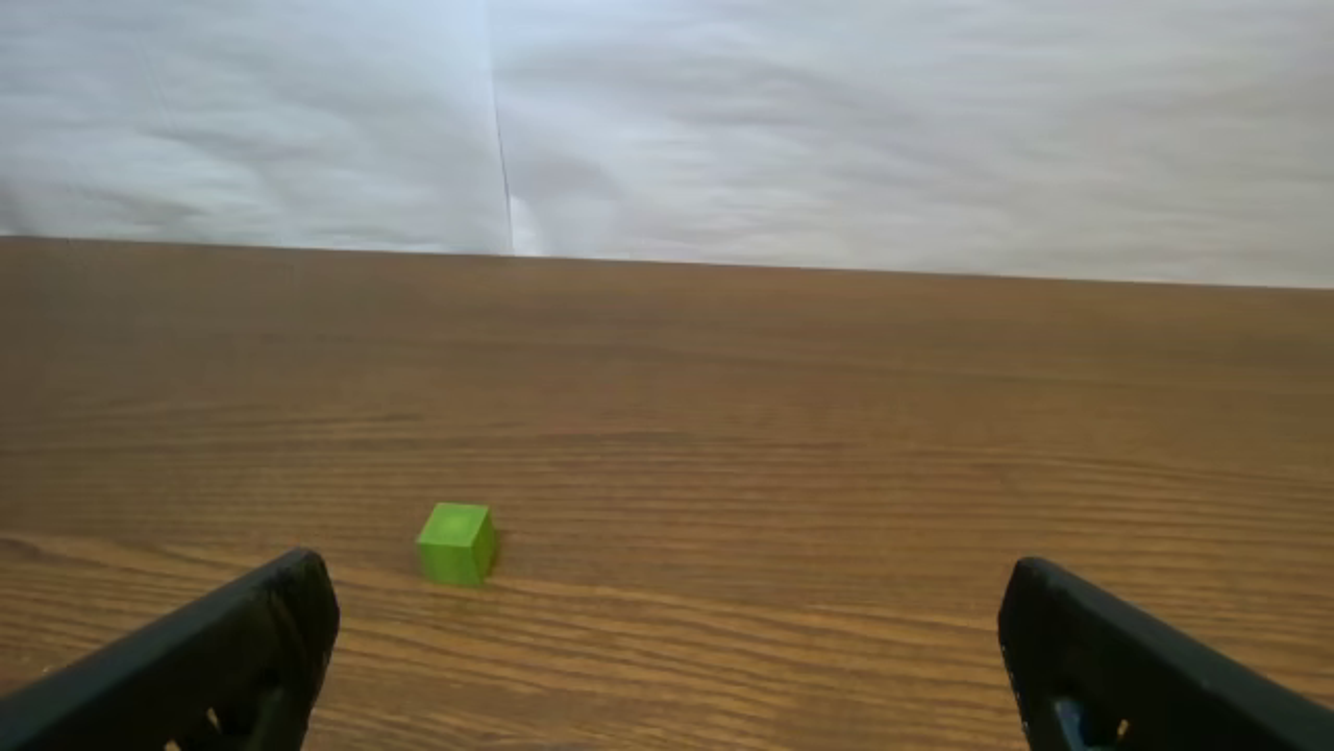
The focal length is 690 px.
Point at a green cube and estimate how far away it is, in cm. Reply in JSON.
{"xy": [457, 541], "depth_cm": 30.4}
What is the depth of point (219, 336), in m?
0.533
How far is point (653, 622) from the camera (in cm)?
30.1
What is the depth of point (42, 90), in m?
0.638
